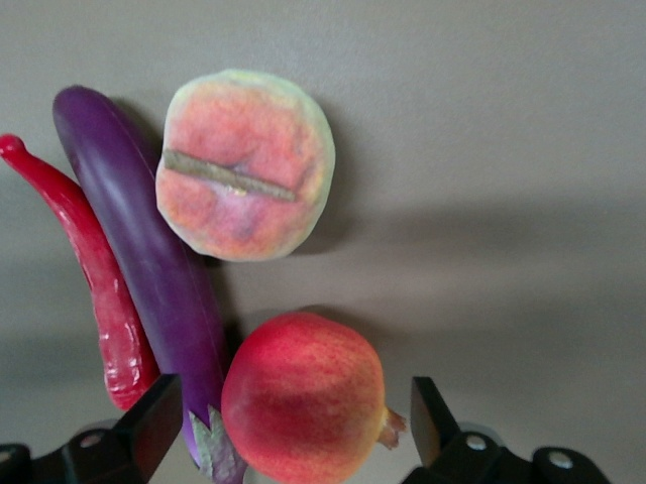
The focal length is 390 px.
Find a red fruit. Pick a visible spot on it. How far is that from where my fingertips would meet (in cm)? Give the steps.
Where the fingertips would meet: pixel (299, 385), depth ≈ 16.4 cm
Red fruit: pixel (303, 397), depth ≈ 15.5 cm
Forward = object depth − fingertip depth = 15.5 − 16.4 = -0.9 cm
Right of the fingertips ≈ 0.2 cm
Down from the fingertips ≈ 0.2 cm
Distance = √(forward² + right² + down²) = √((-0.9)² + 0.2² + 0.2²) = 0.9 cm
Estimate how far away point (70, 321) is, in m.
0.24
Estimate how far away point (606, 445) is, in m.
0.20
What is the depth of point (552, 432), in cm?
20.9
